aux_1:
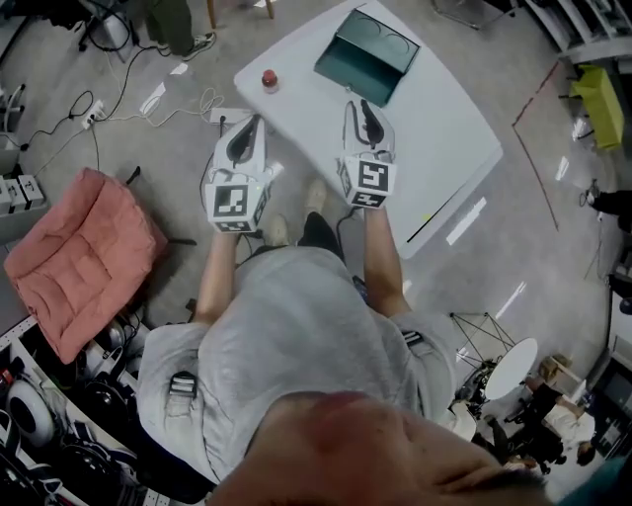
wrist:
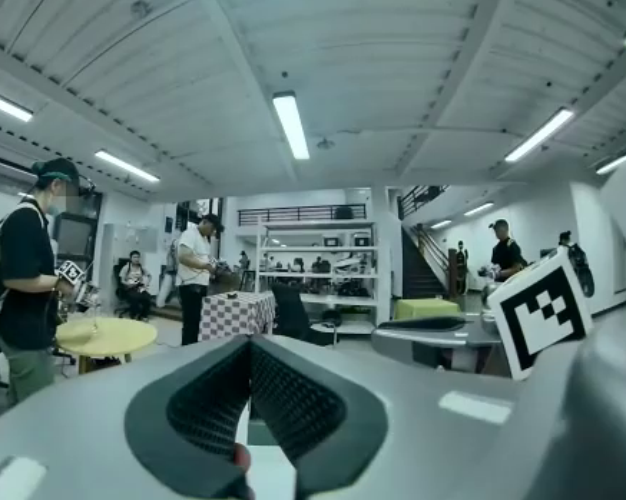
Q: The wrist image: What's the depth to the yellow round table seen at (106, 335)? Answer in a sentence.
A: Along the camera's viewing axis, the yellow round table seen at (106, 335) is 0.8 m out.
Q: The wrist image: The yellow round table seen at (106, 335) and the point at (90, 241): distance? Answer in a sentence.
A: Going straight from the yellow round table seen at (106, 335) to the point at (90, 241) covers 4.3 m.
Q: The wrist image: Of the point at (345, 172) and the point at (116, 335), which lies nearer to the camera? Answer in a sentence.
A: Of the point at (345, 172) and the point at (116, 335), the one in front from the camera's view is the point at (116, 335).
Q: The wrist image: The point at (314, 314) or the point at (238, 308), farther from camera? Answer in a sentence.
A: Of the two, the point at (314, 314) and the point at (238, 308), the farther is the point at (314, 314).
